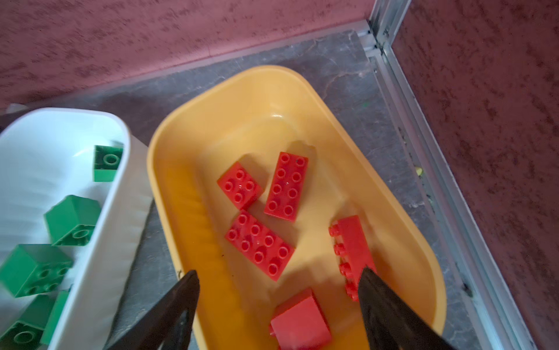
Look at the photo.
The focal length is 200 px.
(1) Is the gripper's left side, from the camera's view, the side facing the green lego at (70, 218)?
A. no
B. yes
Solution: B. yes
(2) If the gripper must move away from the green lego at (70, 218), should it shift left or right in this view?
A. right
B. left
Solution: A. right
